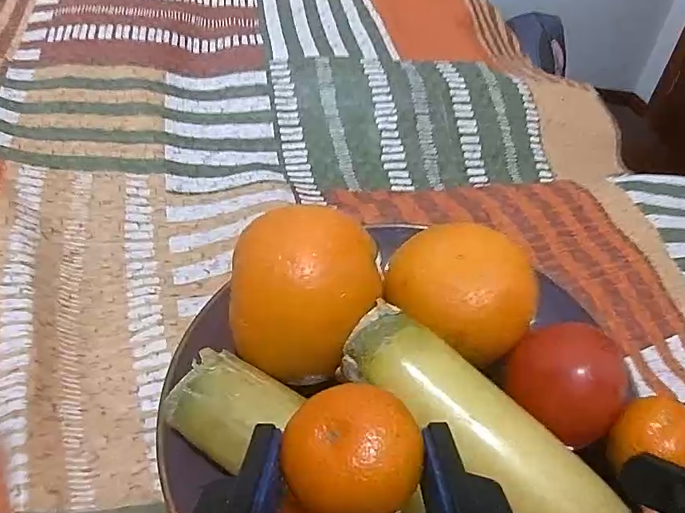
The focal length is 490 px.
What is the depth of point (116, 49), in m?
0.283
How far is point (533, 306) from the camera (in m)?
0.186
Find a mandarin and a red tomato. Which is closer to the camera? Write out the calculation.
Mandarin: at (352, 456), depth ≈ 10.2 cm
Red tomato: at (565, 382), depth ≈ 15.6 cm
Compare the depths: 10.2 < 15.6
Closer: mandarin
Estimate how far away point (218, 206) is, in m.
0.266
